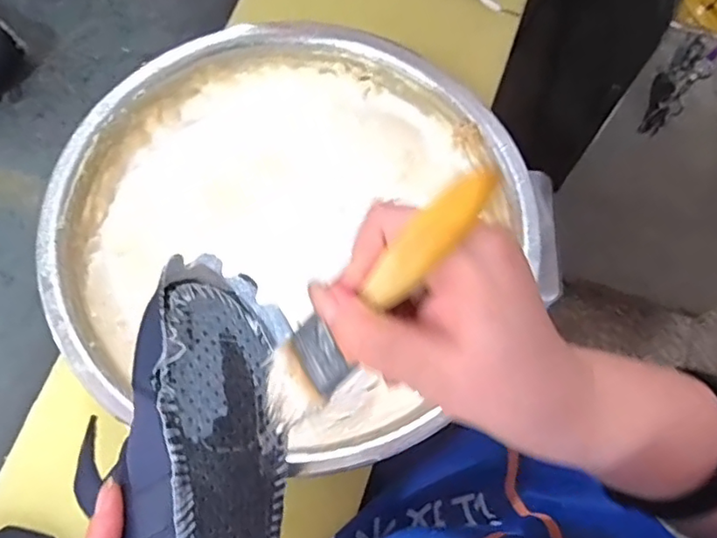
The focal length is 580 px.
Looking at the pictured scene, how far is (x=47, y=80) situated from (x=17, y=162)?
0.335 ft

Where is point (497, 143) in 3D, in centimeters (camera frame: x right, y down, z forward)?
(10.2, -9.1, 45.3)

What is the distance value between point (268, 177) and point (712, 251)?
3.997 ft

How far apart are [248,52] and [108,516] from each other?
0.37m

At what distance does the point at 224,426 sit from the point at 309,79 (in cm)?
33.4

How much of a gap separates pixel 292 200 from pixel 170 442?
10.72 inches

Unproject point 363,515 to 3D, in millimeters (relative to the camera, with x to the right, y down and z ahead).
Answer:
(3, 184, 412)

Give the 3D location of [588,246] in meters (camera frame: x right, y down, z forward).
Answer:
(0.532, -0.044, 1.391)

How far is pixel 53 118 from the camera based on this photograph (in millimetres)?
609

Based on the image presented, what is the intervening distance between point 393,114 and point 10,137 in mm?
390

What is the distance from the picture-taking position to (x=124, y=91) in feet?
1.48

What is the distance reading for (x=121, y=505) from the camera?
0.24m

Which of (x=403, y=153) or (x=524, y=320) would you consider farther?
(x=403, y=153)

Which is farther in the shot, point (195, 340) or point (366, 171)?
point (366, 171)

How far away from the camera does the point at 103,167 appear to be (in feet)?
1.47

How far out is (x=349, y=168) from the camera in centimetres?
48.0

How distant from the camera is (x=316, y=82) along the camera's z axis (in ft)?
1.63

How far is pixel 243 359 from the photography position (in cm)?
27.1

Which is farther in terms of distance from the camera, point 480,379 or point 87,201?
point 87,201

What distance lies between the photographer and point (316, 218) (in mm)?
470

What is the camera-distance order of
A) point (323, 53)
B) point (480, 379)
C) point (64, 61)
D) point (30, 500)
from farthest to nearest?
1. point (64, 61)
2. point (323, 53)
3. point (30, 500)
4. point (480, 379)

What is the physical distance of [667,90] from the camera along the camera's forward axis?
0.81 meters

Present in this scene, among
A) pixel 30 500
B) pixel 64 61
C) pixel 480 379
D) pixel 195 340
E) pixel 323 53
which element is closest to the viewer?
pixel 480 379
